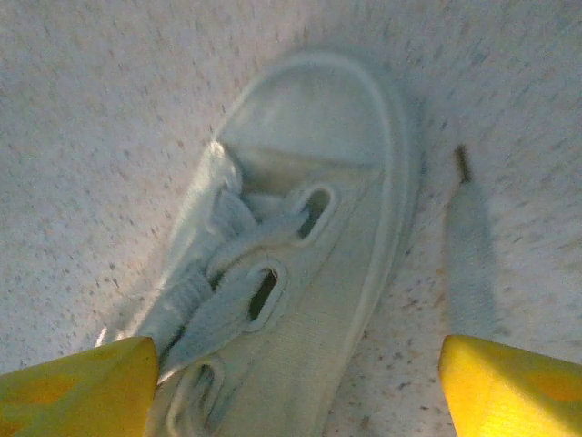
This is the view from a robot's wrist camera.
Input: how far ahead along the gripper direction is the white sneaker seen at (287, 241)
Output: 33 mm
